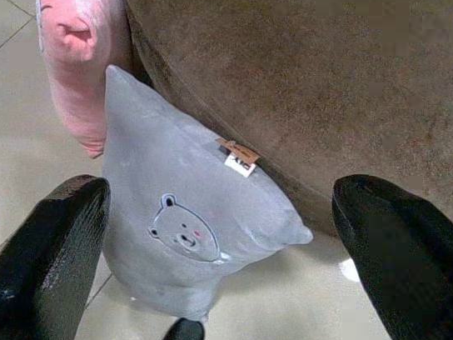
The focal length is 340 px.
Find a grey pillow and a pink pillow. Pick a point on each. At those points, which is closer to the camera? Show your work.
Grey pillow: pixel (191, 221), depth ≈ 33.7 cm
Pink pillow: pixel (82, 20), depth ≈ 40.5 cm
Compare the depths: 33.7 < 40.5
Closer: grey pillow
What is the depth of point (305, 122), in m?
0.330
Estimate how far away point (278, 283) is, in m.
0.649
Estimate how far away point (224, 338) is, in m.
0.615
